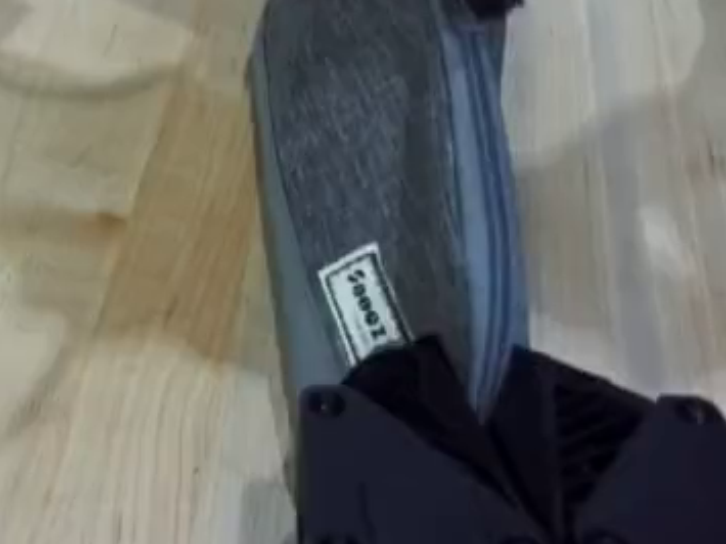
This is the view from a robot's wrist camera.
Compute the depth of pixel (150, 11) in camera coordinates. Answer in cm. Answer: approx. 32.8 cm
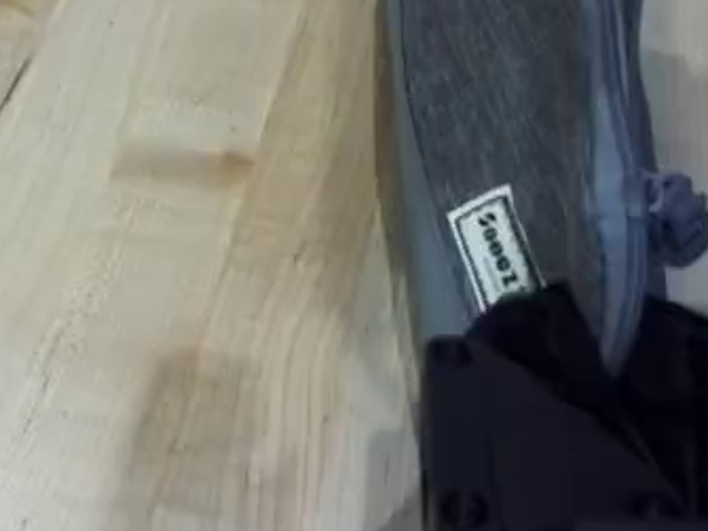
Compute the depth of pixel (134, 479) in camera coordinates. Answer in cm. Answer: approx. 22.3 cm
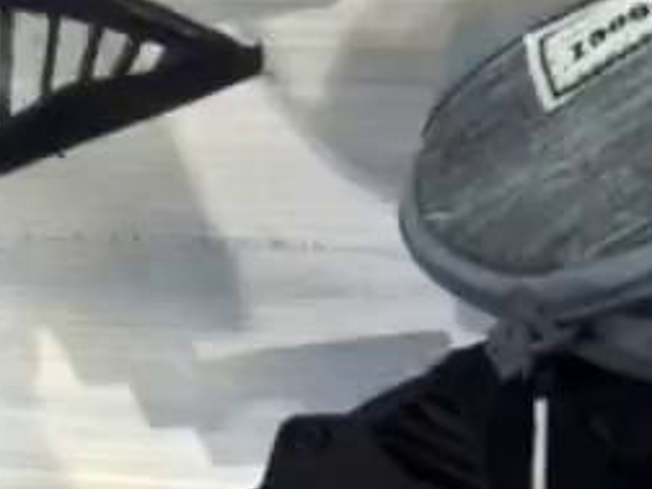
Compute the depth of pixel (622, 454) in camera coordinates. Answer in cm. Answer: approx. 13.7 cm
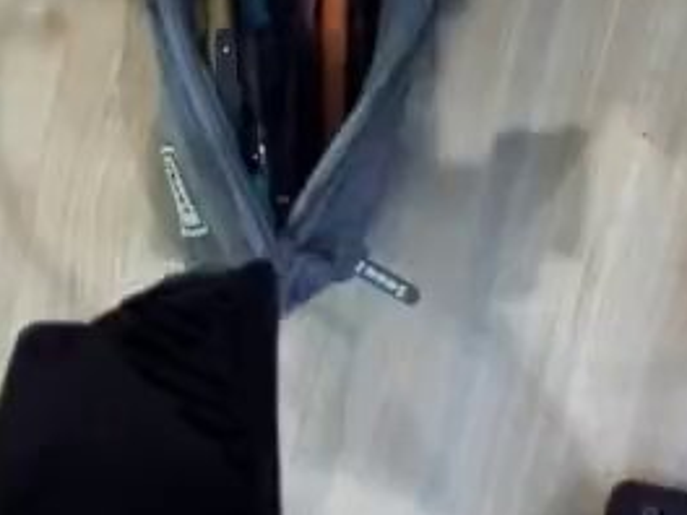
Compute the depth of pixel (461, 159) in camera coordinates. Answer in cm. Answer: approx. 42.3 cm
